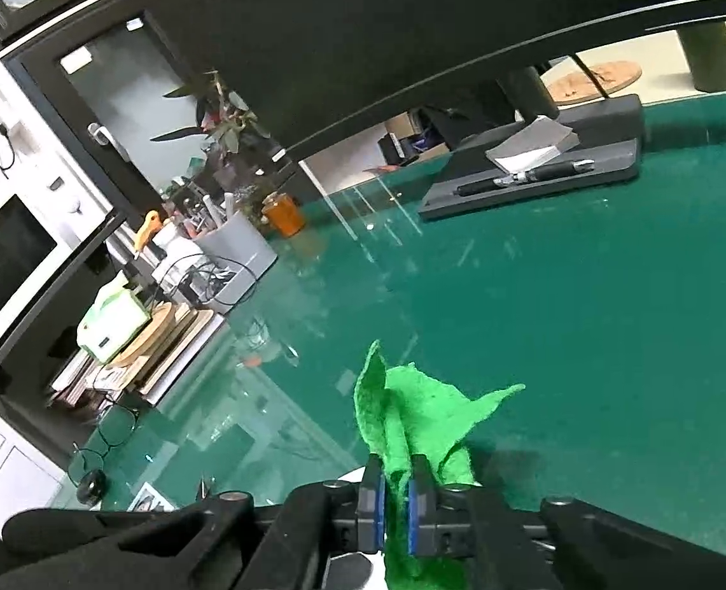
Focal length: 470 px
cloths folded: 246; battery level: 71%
Q1. camera to the tray @ x=612, y=161 distance pls
A1. 34.3 centimeters

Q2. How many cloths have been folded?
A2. 246 cloths have been folded.

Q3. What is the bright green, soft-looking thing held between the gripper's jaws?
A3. A piece of cloth

Q4. farther from camera: pixel x=322, y=333 than pixel x=379, y=210? True or false?
A4. False

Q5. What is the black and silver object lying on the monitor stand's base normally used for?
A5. Writing

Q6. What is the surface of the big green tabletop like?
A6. It is smooth and glossy, with reflections showing in it.

